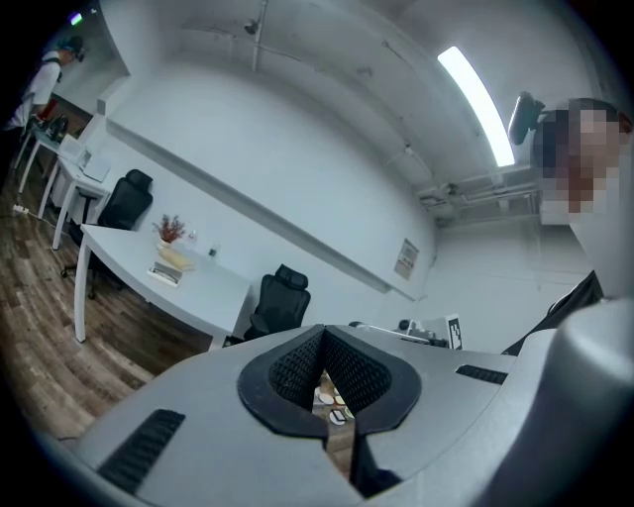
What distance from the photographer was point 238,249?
142.1cm

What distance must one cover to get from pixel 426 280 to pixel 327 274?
193.4cm

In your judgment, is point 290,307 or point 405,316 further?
point 405,316

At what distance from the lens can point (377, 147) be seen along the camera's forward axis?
1.848 meters

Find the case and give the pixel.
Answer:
[165,275]

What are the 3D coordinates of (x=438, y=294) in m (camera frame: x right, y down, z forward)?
(1.955, 0.700, 2.050)

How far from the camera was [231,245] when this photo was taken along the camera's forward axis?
1.395 meters

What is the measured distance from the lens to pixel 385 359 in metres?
0.062

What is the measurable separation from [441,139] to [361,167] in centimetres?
114.6

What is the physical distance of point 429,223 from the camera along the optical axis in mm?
2379

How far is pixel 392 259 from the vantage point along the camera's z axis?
2008 millimetres

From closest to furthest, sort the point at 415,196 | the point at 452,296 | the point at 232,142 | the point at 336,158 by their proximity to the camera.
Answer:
1. the point at 232,142
2. the point at 336,158
3. the point at 452,296
4. the point at 415,196

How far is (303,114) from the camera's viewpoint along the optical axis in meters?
1.466

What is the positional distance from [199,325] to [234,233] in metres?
1.120

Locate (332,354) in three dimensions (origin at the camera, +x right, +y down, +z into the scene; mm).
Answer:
(9, 72, 94)

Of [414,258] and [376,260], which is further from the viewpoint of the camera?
[414,258]

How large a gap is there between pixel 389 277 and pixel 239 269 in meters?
1.916

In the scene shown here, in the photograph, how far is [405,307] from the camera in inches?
88.42
